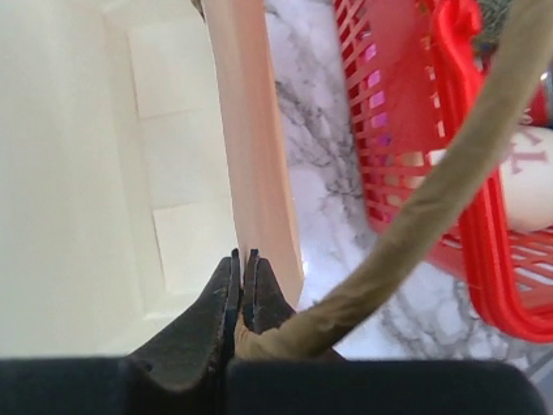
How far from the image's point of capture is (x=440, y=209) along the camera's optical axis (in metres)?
0.075

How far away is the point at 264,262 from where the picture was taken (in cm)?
14.3

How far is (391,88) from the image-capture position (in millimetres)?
327

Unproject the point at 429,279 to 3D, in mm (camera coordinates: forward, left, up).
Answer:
(475, -141, -67)

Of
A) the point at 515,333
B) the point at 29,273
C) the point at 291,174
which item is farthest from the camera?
the point at 291,174

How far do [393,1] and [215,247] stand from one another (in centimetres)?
21.4

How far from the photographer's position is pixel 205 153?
400 millimetres

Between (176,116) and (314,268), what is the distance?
17.7cm

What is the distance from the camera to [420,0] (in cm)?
25.9

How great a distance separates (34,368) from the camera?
3.4 cm

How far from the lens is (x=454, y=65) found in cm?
21.7

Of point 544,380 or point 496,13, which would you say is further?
point 544,380

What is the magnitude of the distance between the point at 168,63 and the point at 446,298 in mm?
321

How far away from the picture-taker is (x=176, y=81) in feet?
1.285

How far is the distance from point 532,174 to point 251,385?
358 mm

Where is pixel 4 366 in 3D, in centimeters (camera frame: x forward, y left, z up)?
(3.4, 1.8, -1.1)

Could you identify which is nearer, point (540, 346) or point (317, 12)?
point (317, 12)

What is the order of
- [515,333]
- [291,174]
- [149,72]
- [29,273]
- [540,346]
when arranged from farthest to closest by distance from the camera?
[540,346], [291,174], [149,72], [29,273], [515,333]

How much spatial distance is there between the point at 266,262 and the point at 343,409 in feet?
0.364

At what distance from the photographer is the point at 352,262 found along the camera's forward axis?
0.462m

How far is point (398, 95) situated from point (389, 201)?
93 mm

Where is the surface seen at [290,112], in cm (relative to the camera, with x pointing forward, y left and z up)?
(45.1, -1.2, 8.3)

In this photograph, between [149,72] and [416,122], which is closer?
[416,122]
